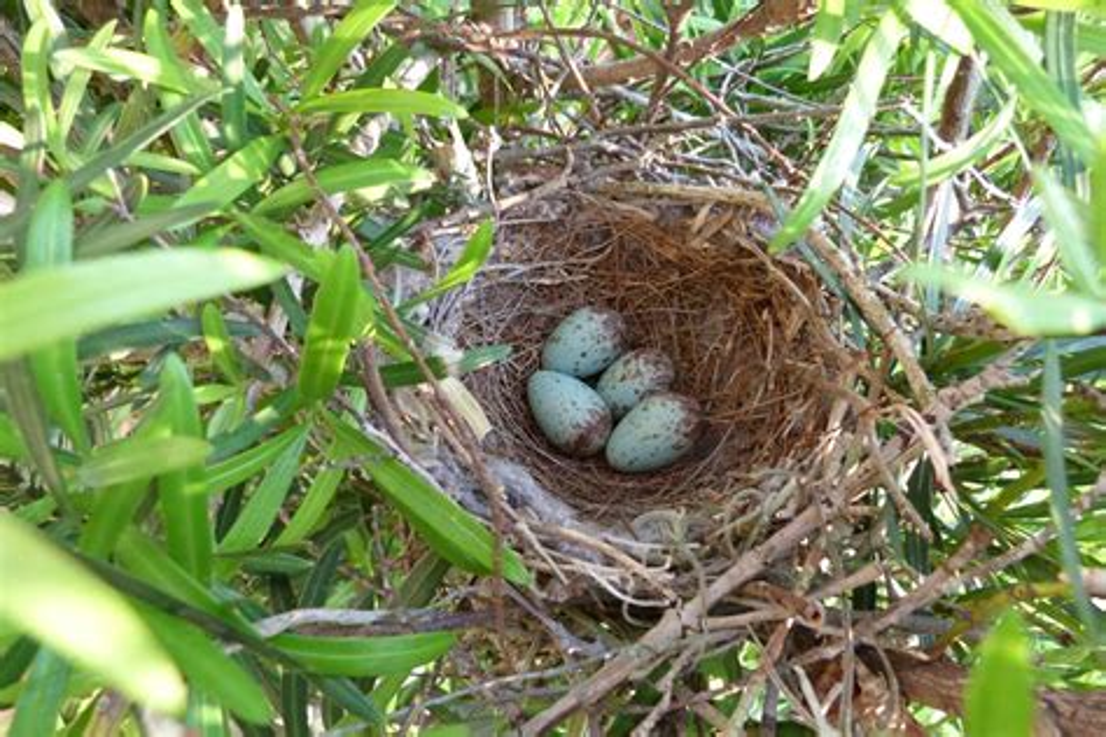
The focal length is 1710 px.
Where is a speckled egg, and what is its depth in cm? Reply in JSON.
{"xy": [654, 434], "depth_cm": 41.6}
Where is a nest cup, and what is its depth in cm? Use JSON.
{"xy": [670, 311], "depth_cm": 43.6}
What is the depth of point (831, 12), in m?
0.245
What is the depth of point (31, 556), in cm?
16.0
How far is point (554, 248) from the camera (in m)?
0.422
